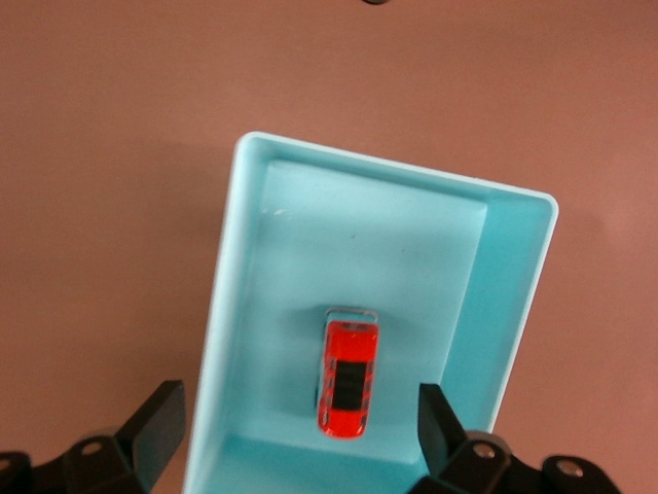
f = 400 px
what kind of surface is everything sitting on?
a plain reddish-brown surface
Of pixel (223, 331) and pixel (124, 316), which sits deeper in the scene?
pixel (124, 316)
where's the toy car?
the toy car is inside the light blue bin.
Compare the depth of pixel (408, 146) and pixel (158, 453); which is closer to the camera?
pixel (158, 453)
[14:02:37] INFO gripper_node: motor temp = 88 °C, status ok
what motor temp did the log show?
88 °c
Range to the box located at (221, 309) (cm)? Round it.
32 centimetres
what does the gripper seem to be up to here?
it looks like it's about to pick something up or has just let it go.
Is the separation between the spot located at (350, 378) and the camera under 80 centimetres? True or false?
true
